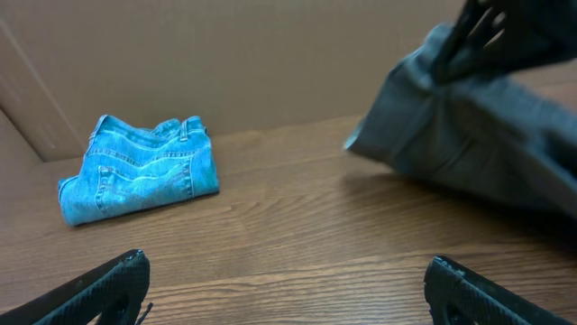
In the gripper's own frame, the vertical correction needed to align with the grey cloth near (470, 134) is 2.2 cm down.
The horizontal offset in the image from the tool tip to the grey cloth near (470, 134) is 16.5 cm right.
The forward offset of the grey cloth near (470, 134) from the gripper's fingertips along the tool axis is 18.0 cm.
